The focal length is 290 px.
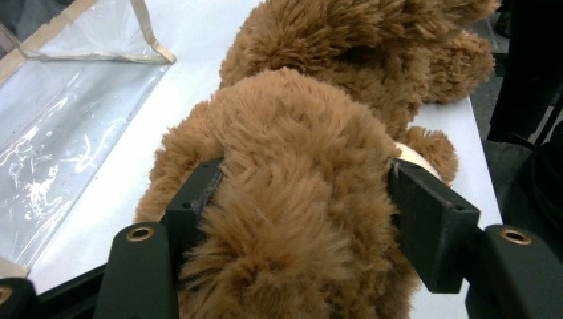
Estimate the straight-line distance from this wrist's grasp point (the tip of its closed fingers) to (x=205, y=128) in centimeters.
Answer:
4.5

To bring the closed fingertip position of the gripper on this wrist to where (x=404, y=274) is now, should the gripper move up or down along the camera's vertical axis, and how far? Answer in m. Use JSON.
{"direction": "down", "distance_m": 0.029}

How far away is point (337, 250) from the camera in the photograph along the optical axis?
0.266 feet

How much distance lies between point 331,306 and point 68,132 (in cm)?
29.9

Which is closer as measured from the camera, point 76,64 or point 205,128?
point 205,128

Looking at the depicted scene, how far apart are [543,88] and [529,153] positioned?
132 mm

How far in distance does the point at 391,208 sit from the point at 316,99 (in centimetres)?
4.5

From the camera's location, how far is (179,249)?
0.236ft

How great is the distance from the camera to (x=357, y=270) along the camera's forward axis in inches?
3.28

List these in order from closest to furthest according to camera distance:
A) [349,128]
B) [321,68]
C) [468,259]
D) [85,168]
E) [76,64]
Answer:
[468,259] → [349,128] → [321,68] → [85,168] → [76,64]

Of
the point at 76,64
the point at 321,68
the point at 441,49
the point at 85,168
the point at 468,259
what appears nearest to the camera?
the point at 468,259

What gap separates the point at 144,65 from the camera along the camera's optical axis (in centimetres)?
32.7

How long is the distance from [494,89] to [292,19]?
1.30m

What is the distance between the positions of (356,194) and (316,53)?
0.10 m

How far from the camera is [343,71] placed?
0.16 meters

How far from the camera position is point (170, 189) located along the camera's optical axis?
109 millimetres

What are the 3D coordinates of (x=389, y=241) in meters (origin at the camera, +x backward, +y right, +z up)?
(-0.088, 0.033, -0.025)

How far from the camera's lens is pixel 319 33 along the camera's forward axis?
15.1 centimetres

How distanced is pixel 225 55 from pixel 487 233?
311 mm

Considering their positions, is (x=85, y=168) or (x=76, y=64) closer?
(x=85, y=168)

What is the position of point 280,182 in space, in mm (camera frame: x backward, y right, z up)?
(-84, 0, -7)

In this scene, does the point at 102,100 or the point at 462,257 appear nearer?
the point at 462,257

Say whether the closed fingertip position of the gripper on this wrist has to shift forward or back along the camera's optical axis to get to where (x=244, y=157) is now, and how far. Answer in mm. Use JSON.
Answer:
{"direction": "back", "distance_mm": 22}

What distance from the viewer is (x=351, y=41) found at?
0.15 m

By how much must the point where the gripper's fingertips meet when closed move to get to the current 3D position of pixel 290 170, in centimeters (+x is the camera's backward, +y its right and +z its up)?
(2.7, -0.7, 0.4)

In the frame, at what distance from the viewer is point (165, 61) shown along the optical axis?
32.3 cm

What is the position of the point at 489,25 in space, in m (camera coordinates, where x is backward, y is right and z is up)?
(-1.418, 1.031, 0.664)
